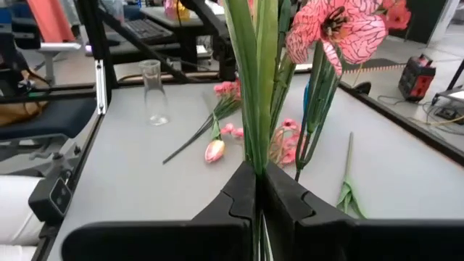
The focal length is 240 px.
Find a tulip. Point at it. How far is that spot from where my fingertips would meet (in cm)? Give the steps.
Where the fingertips would meet: at (258, 172), depth ≈ 10.9 cm
Tulip: at (214, 149), depth ≈ 45.9 cm
Ahead = object depth - fingertip depth = 45.9 - 10.9 = 35.0 cm
Right of the fingertips ≈ -5.1 cm
Down from the fingertips ≈ 1.6 cm
Straight-line distance = sqrt(ahead^2 + right^2 + down^2) = sqrt(35.0^2 + (-5.1)^2 + 1.6^2) = 35.4 cm
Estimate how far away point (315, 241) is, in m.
0.049
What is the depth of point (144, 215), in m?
0.357
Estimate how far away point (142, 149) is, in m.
0.495
